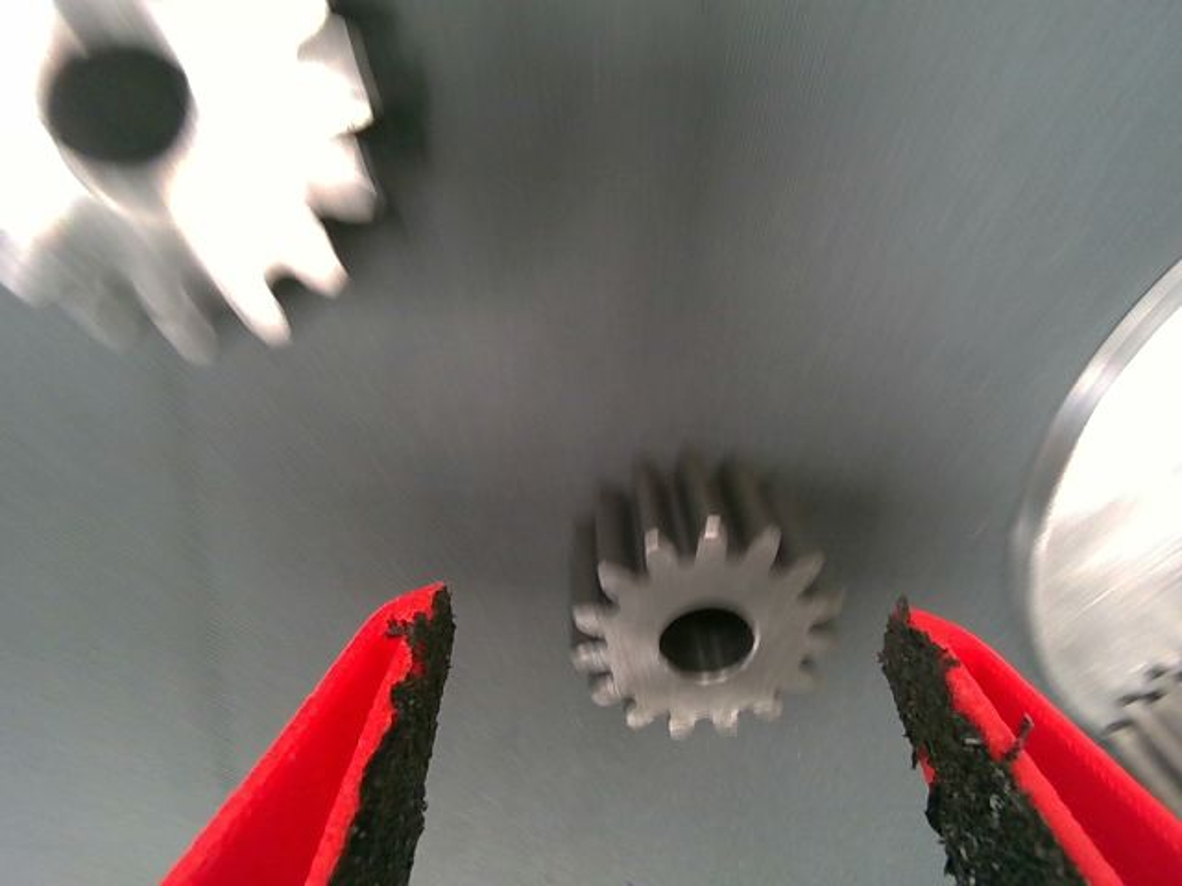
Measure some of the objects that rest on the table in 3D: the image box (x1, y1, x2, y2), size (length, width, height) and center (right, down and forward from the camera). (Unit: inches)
small metal gear: [573, 454, 842, 738], [1.6, 1.5, 1.0], [0.7, 1.0, 4.9] in

